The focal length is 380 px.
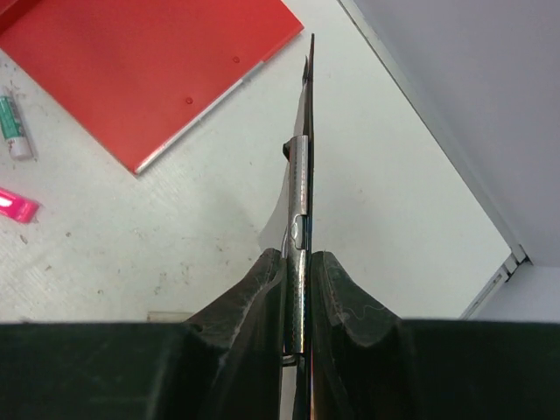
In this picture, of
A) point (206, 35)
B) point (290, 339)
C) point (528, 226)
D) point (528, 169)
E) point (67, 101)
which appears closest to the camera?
point (290, 339)

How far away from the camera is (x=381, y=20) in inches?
23.42

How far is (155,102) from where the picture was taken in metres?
0.486

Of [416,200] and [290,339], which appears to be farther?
[416,200]

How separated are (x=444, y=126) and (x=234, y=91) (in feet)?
1.174

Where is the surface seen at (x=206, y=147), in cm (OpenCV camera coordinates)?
(-9.7, -8.4, 51.6)

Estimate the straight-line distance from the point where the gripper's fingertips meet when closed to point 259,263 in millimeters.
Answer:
32

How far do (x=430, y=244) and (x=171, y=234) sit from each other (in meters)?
0.401

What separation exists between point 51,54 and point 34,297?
286mm

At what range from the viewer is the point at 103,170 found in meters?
0.479

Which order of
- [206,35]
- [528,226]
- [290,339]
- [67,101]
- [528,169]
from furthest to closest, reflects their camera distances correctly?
[528,226], [528,169], [206,35], [67,101], [290,339]

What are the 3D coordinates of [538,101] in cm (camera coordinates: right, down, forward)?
(34.0, -14.3, 47.3)

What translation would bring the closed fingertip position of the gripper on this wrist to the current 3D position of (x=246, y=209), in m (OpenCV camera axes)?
(-0.052, -0.019, 0.376)

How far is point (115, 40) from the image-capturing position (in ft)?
1.591

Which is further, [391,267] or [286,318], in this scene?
[391,267]

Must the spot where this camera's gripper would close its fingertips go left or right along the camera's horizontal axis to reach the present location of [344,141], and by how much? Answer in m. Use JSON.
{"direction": "right", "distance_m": 0.091}

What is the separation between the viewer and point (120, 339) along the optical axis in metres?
0.033

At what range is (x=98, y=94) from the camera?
0.473 metres

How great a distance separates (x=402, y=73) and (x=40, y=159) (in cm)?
53.4

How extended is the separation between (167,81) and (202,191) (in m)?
0.146

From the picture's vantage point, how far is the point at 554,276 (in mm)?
624

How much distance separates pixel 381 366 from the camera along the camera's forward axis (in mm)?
41

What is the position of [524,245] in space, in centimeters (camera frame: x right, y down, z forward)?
(45.1, 6.5, 66.8)

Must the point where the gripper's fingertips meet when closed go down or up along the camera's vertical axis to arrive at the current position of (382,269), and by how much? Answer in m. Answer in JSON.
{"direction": "down", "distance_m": 0.075}

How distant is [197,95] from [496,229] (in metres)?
0.545

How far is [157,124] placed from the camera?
483 mm

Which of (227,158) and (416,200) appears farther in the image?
(416,200)
